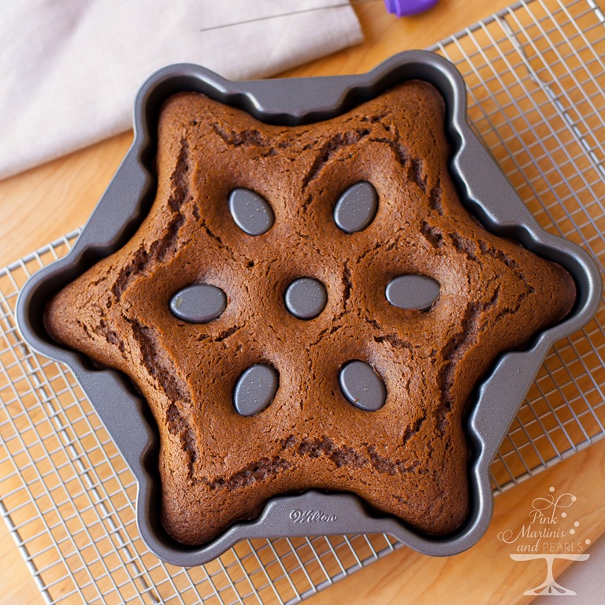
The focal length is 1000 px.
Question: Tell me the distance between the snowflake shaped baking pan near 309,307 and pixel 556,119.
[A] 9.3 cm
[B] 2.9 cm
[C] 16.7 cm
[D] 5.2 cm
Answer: C

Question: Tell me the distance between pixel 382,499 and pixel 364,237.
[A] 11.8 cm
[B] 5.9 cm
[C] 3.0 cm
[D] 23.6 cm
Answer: A

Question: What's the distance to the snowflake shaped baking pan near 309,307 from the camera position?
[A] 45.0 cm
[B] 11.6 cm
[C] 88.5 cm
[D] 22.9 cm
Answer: A

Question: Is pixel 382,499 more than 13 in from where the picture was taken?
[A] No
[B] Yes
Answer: B

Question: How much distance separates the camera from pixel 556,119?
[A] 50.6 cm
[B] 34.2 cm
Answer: A

